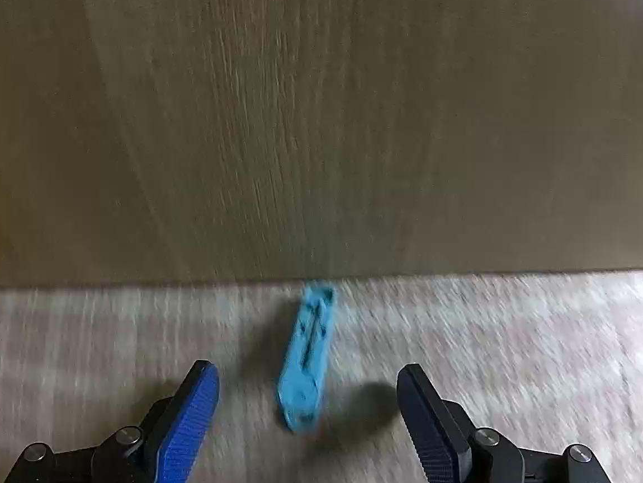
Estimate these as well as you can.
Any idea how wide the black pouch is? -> I can't spot any black pouch.
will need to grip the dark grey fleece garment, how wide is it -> I can't find the dark grey fleece garment in this picture.
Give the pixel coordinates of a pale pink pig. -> This photo doesn't show any pale pink pig.
